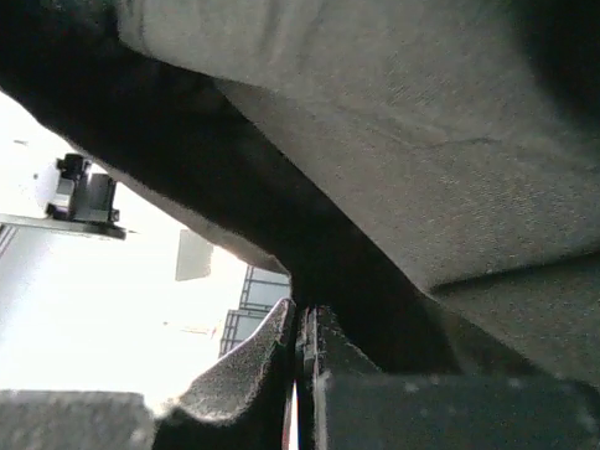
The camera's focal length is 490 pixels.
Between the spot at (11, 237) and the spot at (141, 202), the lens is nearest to the spot at (141, 202).
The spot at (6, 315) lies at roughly 2.2 m from the camera.
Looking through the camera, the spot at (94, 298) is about 2.4 m away.
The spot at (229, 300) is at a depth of 2.6 m.
